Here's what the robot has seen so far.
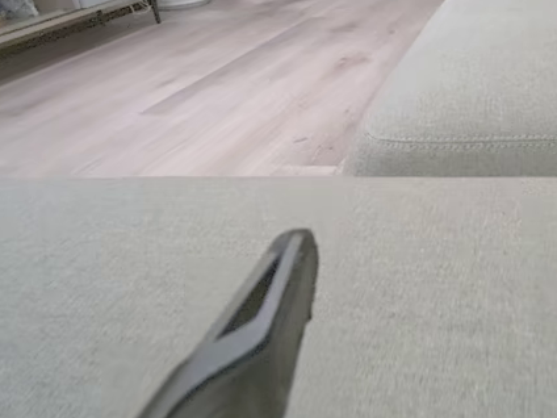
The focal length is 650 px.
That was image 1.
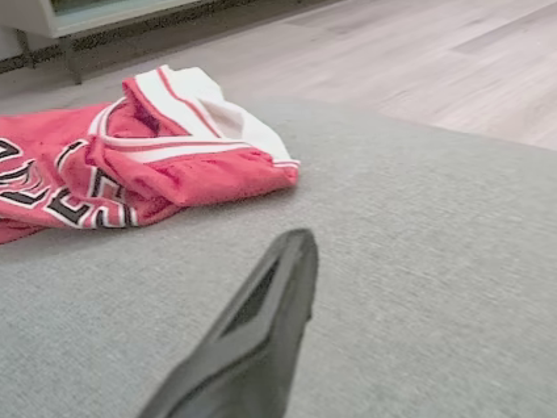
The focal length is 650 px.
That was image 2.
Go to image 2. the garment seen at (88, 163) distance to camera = 0.4 metres
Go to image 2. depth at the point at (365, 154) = 0.4 metres
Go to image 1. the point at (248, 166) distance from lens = 1.5 metres
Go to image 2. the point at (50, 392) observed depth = 0.3 metres
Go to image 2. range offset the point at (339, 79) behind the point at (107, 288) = 1.4 metres
